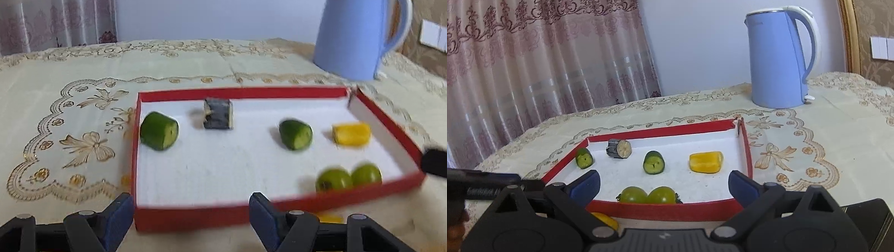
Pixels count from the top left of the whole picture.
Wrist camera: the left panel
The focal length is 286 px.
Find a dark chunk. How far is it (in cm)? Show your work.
Position in the image: (217, 114)
Edge pixels: (218, 98), (218, 130)
Size in pixels = 130 - 98 = 32 px
Actual size: about 3.5 cm
Depth = focal length * actual size / size in pixels = 286 * 3.5 / 32 = 31.3 cm
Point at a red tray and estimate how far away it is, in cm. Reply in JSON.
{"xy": [385, 121], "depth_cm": 32.0}
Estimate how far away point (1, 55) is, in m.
0.84
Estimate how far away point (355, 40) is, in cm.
48.6
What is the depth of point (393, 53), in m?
0.78
